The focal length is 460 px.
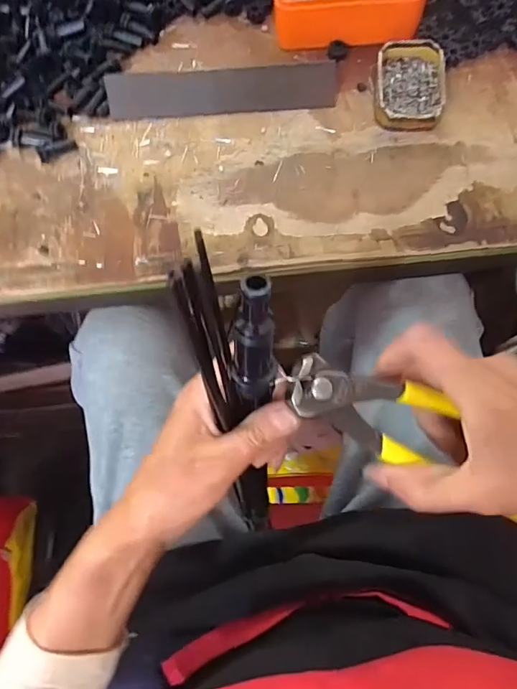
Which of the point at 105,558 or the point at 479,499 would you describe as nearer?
the point at 479,499

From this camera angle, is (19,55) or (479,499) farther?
(19,55)

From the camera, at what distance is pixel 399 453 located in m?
0.241

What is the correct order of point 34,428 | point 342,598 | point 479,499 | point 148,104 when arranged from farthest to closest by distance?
point 34,428, point 148,104, point 342,598, point 479,499

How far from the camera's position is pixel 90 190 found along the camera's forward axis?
0.428 metres

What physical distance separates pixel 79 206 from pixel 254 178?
0.541 feet

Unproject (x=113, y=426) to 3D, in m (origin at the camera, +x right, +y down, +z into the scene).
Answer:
(-0.135, 0.076, 0.424)

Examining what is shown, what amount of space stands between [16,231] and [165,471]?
11.65 inches

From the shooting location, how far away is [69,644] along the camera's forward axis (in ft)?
0.915

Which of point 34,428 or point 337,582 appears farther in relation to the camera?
point 34,428

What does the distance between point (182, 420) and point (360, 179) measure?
29.0 centimetres

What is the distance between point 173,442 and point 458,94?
1.384 ft

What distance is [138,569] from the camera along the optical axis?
11.11 inches

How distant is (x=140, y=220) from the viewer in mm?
416

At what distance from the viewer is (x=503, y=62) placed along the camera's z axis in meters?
0.440

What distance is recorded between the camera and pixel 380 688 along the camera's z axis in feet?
0.753

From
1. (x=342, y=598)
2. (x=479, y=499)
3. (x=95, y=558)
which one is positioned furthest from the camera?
(x=342, y=598)

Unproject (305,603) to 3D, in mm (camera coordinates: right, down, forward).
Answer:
(42, 231, 407)

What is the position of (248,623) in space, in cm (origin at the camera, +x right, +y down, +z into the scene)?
(-0.9, 24.5, 40.0)

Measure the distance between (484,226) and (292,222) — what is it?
16.6 centimetres

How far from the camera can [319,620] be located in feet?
1.319

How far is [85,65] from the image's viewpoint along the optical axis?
0.448 meters

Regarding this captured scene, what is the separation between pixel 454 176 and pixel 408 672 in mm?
381
